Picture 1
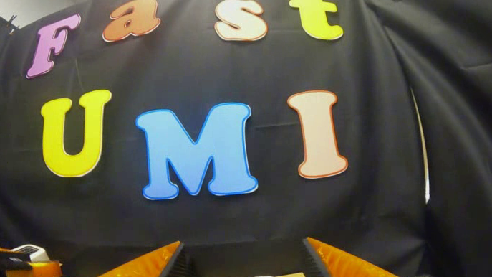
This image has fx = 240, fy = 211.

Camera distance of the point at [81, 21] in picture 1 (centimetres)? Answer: approximately 66.7cm
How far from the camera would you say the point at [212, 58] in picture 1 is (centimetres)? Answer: approximately 69.9cm
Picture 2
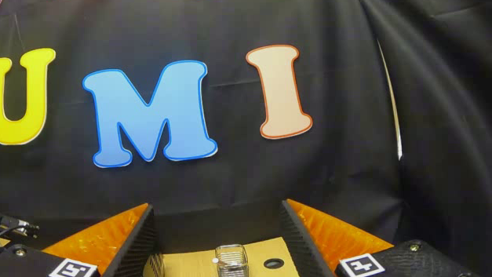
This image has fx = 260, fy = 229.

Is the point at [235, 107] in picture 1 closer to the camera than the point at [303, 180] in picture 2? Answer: yes
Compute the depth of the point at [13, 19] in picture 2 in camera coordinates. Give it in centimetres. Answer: approximately 46.9cm
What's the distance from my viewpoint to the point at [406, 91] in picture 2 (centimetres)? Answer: approximately 67.5cm
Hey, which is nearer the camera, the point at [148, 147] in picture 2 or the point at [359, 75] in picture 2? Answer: the point at [148, 147] in picture 2
